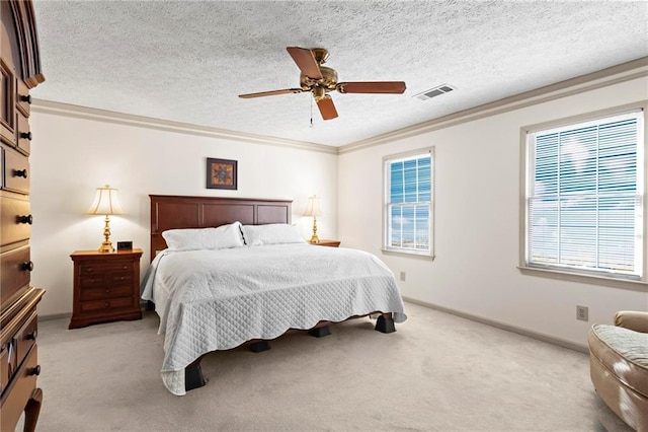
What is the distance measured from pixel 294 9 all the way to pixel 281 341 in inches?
105

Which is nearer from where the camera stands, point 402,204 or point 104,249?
point 104,249

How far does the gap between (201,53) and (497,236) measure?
133 inches

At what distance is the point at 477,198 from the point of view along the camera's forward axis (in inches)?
154

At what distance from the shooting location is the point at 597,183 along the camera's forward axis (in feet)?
9.80

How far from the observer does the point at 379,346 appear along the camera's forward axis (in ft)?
10.2

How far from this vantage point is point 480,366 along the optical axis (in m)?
2.68

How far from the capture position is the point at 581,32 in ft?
7.63

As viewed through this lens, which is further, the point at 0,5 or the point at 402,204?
the point at 402,204

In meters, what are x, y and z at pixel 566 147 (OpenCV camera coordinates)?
(2.27, -0.64, 3.20)

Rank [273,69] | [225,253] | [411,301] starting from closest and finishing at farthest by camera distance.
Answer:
1. [273,69]
2. [225,253]
3. [411,301]

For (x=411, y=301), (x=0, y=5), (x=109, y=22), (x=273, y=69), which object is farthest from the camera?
(x=411, y=301)

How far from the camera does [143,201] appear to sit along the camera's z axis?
4352 millimetres

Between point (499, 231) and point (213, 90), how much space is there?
131 inches

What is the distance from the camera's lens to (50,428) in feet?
6.20

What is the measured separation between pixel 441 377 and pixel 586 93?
275 cm

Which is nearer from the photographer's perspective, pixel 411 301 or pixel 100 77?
pixel 100 77

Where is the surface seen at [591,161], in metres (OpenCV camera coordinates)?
(2.38, -0.48, 3.04)

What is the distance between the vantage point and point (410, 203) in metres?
4.86

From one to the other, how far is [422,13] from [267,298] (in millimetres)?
2288

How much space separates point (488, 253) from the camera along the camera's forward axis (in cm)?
380

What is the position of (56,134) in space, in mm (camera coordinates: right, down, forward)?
(-3002, -914, 3830)

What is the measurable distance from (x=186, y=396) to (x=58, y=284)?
8.86 feet
